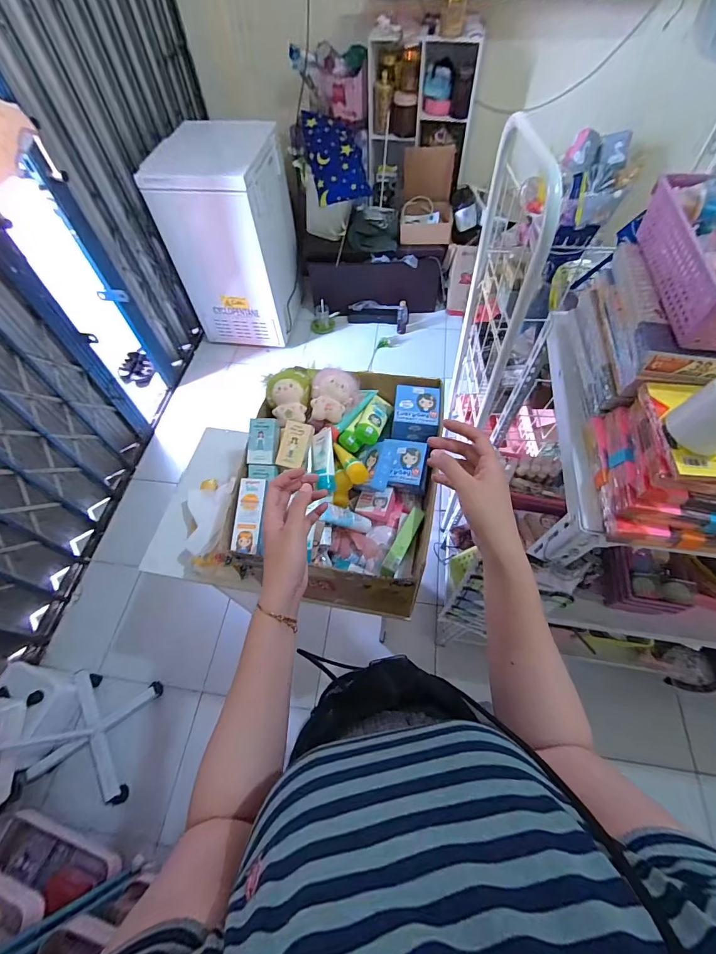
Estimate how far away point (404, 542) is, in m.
0.64
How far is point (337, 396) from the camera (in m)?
0.70
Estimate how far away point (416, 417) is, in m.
0.72
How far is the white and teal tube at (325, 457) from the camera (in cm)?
70.5
